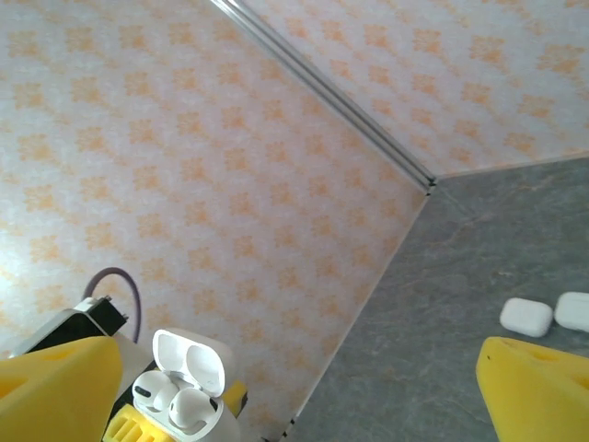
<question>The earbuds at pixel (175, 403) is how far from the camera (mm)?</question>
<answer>146 millimetres.</answer>
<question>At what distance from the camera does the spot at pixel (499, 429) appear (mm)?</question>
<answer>85 millimetres.</answer>
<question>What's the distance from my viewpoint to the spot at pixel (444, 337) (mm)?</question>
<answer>556 millimetres.</answer>
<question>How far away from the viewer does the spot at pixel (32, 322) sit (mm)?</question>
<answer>663 millimetres.</answer>
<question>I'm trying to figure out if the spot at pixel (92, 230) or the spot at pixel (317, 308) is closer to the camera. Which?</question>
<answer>The spot at pixel (92, 230).</answer>
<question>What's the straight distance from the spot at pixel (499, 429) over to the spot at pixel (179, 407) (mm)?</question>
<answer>116 millimetres.</answer>
